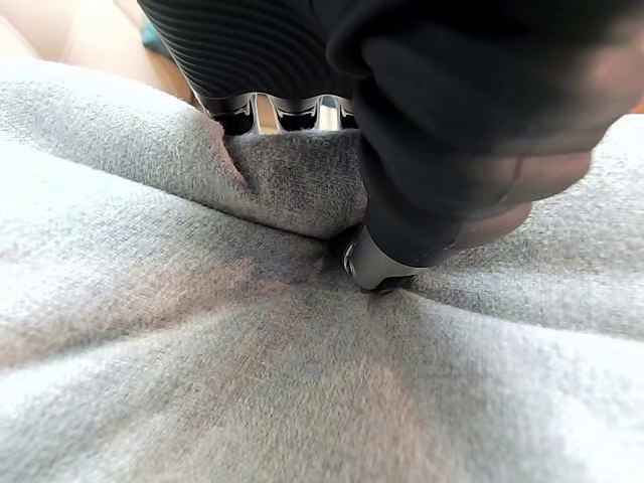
how far away is point [497, 148] from the camera in this shot
[centimeters] Use a full sentence.
Seen from the camera, point [497, 148] lies at a depth of 5.3cm.
Quick one: depth of point [556, 208]? [centimeters] Use a full sentence.
From the viewpoint of this photo, point [556, 208] is 8.1cm away.
Point [556, 208] and point [497, 148]: distance? [centimeters] Use a full sentence.
The 3D distance between point [556, 208] and point [497, 148] comes to 4.2cm.
What's the camera's distance to point [89, 454]? [centimeters] Use a full sentence.
From where the picture was taken, point [89, 454] is about 7.3cm away.
